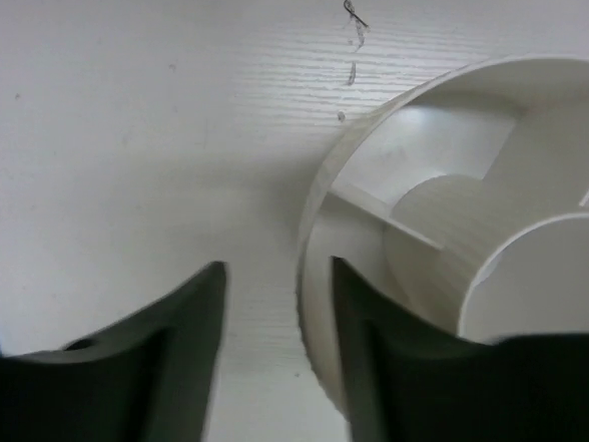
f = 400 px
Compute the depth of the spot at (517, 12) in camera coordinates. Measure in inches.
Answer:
7.9 in
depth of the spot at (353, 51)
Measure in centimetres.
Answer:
20.4 cm
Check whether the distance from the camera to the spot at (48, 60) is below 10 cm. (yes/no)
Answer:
No
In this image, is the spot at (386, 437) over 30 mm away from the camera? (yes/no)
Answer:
Yes
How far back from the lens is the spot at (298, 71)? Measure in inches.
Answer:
8.1 in
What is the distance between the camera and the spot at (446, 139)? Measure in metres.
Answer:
0.198 m
